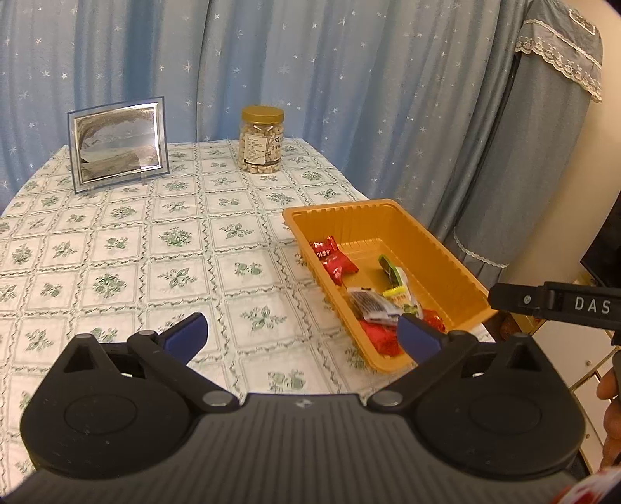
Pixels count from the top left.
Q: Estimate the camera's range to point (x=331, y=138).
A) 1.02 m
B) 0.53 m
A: A
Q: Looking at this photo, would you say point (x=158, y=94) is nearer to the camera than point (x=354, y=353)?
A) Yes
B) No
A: B
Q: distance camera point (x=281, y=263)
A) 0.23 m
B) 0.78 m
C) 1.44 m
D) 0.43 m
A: D
